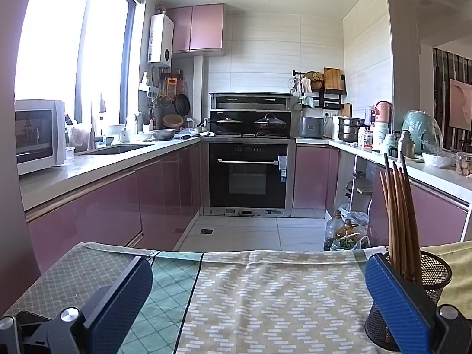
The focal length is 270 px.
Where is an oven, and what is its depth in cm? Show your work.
Position in the image: (250, 172)
Endpoints: (208, 175), (293, 177)
Size in the image = √((293 − 208)² + (177 − 175)²) = 85 px
Actual size ≈ 82.9 cm
Distance from the camera = focal length × actual size ÷ size in the image = 270 × 82.9 ÷ 85 = 263.3 cm
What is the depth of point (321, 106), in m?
2.916
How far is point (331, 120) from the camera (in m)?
2.871
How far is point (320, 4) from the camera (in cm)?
235.3
